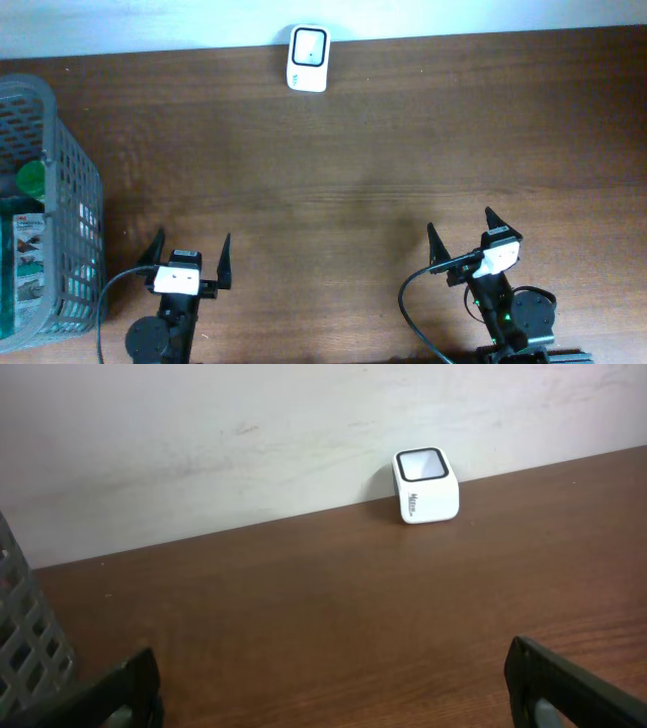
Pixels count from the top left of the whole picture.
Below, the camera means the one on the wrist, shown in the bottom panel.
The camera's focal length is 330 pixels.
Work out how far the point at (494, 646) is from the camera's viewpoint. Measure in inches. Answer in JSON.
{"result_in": 11.9}
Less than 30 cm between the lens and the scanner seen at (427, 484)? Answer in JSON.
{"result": false}
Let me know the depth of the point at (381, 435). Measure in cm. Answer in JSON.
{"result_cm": 58.6}
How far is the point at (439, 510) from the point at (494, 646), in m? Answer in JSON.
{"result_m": 0.260}
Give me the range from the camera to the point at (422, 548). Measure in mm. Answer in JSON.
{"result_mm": 466}
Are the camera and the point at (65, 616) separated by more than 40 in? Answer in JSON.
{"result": false}
